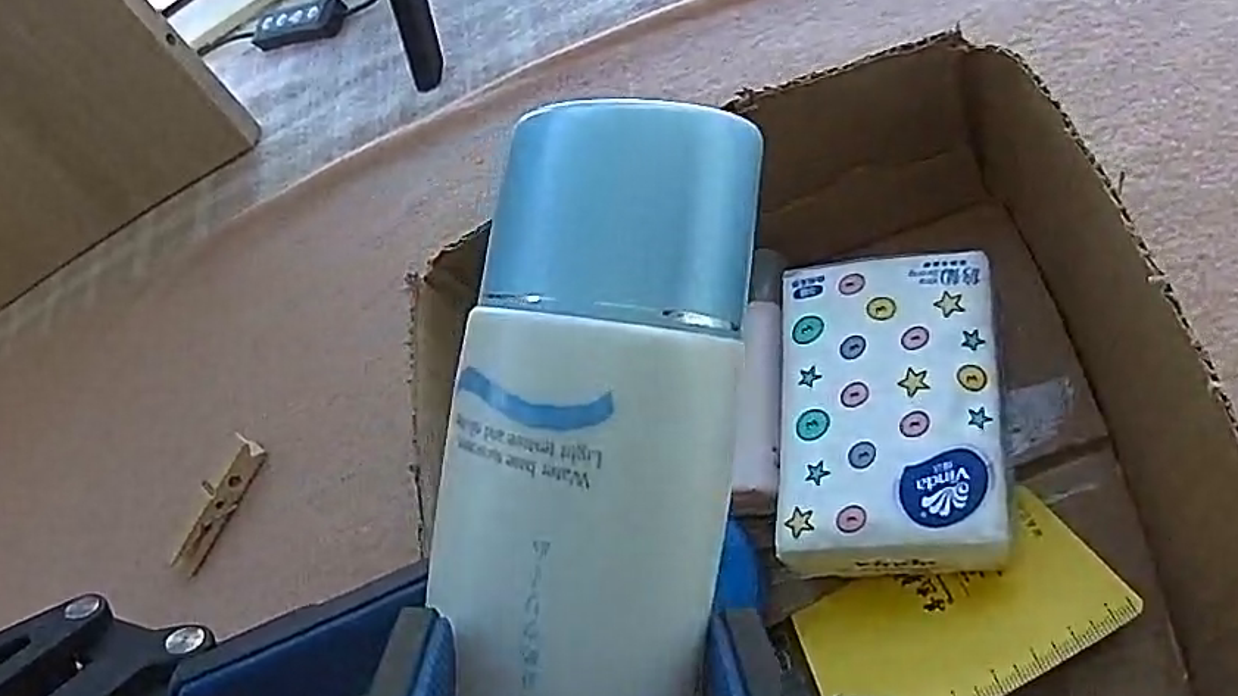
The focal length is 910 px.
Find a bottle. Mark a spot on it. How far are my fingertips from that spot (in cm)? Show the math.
Where the fingertips would meet: pixel (579, 649), depth: about 12.9 cm
Bottle: pixel (596, 384), depth: about 11.3 cm
Ahead = object depth - fingertip depth = 11.3 - 12.9 = -1.6 cm
Right of the fingertips: about 0.2 cm
Down from the fingertips: about -3.8 cm
Straight-line distance = sqrt(ahead^2 + right^2 + down^2) = sqrt((-1.6)^2 + 0.2^2 + (-3.8)^2) = 4.1 cm
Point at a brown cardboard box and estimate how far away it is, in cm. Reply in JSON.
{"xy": [932, 146], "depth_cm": 22.6}
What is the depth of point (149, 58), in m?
0.394
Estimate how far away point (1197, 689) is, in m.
0.165
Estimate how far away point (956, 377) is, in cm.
19.3
